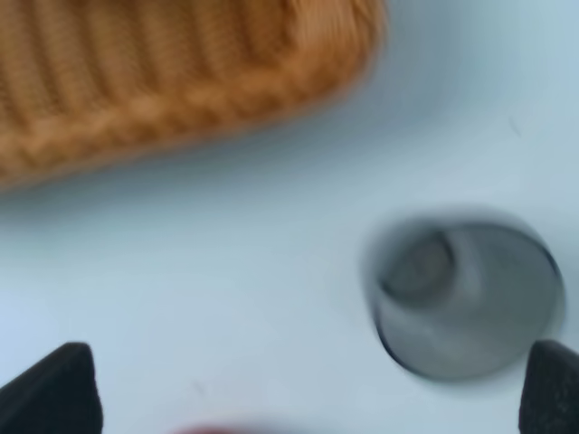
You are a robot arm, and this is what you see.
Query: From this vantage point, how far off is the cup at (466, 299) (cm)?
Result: 30.2
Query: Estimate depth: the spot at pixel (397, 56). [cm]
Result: 29.3
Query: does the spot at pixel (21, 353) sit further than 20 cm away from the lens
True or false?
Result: True.
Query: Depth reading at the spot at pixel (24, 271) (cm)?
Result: 30.2
